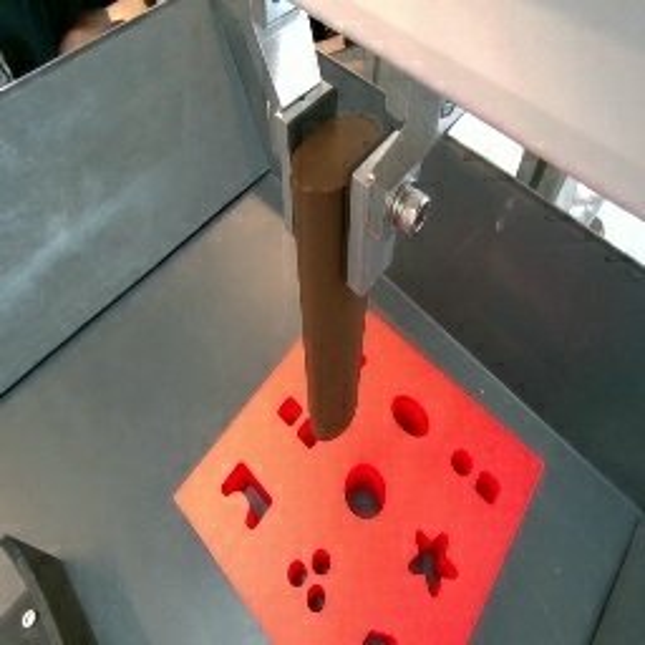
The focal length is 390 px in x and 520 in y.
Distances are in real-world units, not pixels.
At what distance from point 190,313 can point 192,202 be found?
0.403 ft

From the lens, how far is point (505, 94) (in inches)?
2.74

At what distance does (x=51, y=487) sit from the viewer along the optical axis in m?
0.388

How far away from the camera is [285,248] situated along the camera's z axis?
0.516m

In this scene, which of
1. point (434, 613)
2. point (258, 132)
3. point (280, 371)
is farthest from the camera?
point (258, 132)

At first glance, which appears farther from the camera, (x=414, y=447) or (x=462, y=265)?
(x=462, y=265)

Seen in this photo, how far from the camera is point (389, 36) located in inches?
3.15

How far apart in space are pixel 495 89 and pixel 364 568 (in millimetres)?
294

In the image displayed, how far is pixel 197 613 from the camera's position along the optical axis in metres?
0.338

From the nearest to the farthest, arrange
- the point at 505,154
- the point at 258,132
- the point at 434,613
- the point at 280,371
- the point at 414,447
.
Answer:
the point at 434,613, the point at 414,447, the point at 280,371, the point at 505,154, the point at 258,132

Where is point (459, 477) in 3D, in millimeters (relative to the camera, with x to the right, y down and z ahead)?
(124, 100, 335)

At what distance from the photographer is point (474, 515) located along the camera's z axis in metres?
0.321

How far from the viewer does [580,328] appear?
0.350 m

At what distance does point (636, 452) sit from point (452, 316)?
0.617ft

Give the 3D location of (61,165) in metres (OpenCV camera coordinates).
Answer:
(-0.286, -0.133, 0.439)

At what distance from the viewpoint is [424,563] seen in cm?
32.8

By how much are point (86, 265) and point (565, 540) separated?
0.550m

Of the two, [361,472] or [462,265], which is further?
[462,265]

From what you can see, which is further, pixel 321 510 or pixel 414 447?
pixel 414 447

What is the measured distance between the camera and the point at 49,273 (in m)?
0.444

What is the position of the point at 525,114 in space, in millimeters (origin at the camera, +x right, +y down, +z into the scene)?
(37, -28, 69)

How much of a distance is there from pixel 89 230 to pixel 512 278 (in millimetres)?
469

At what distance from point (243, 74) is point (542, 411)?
1.574ft
